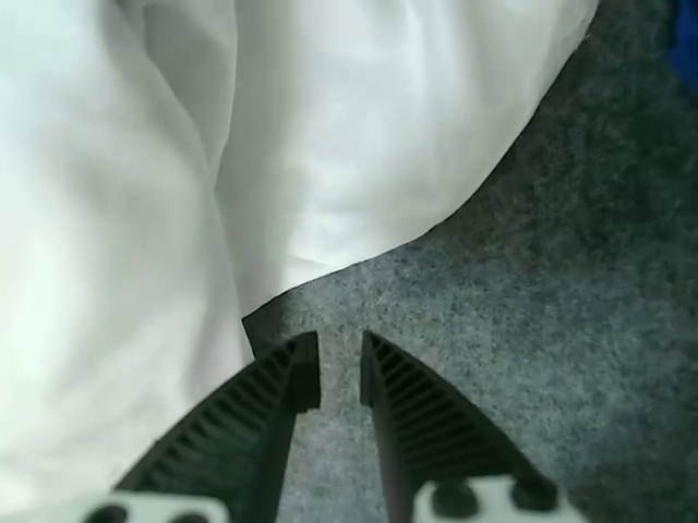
Please report the distance between the lens and the point at (524, 434).
=> Approx. 17.4 centimeters
How far off is the point at (588, 278) from whoever took this picture?
=> Approx. 16.3 centimeters
Straight-line distance, the point at (524, 434) to the point at (527, 298)?
=> Approx. 4.9 centimeters
which one closer to camera, the point at (96, 290) or the point at (527, 298)?
=> The point at (96, 290)
Is the point at (305, 393) nearer to the camera than the point at (335, 125), or the other way round?
=> The point at (305, 393)
Find the distance between the point at (432, 172) and the camera.
=> Approx. 15.9 centimeters
